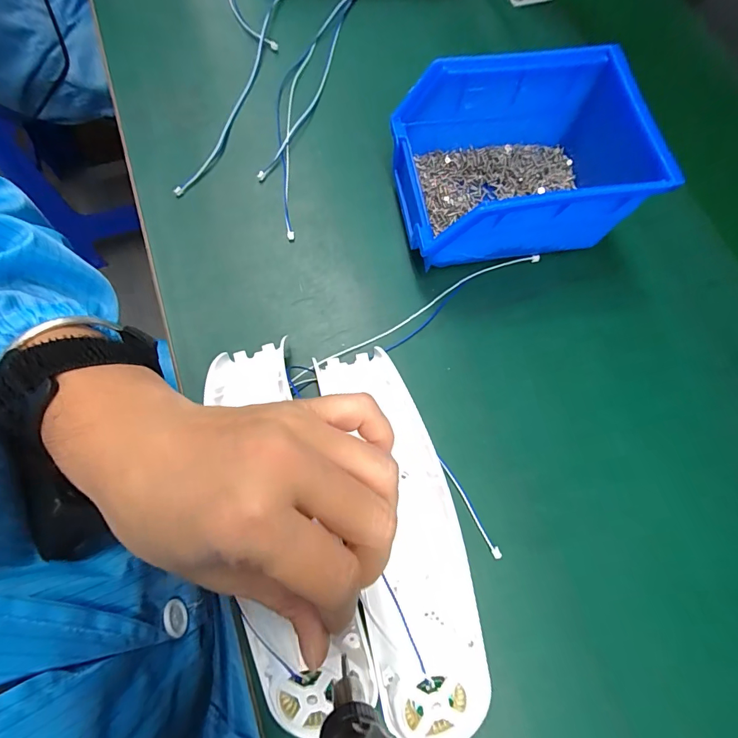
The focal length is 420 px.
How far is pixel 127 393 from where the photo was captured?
170 millimetres

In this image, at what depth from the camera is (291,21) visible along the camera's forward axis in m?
0.353

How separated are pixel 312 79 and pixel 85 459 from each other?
1.061 feet

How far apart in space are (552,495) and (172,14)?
0.474 m

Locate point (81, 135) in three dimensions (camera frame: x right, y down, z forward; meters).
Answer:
(-0.705, -0.573, 1.019)

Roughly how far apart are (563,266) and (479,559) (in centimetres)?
20.0

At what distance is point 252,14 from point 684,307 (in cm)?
41.3

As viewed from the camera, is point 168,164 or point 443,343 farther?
point 168,164

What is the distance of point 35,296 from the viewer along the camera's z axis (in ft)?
0.627

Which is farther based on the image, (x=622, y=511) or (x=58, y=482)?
(x=622, y=511)

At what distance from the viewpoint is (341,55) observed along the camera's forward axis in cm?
34.9

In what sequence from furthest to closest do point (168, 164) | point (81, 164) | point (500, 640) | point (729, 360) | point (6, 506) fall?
point (81, 164)
point (168, 164)
point (729, 360)
point (500, 640)
point (6, 506)

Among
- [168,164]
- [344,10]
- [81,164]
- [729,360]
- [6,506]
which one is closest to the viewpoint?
[6,506]

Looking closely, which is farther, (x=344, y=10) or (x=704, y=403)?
(x=344, y=10)

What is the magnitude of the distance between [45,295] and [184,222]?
123 mm

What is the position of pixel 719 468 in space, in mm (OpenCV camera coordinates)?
(214, 61, 254)

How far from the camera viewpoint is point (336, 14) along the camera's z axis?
0.355 meters

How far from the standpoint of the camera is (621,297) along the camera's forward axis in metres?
0.287

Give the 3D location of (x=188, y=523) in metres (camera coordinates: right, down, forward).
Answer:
(-0.056, 0.048, 0.128)

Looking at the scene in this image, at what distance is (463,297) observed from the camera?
0.279 metres

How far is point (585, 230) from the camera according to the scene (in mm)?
267

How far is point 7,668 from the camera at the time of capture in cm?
14.1

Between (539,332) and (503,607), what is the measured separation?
0.546ft
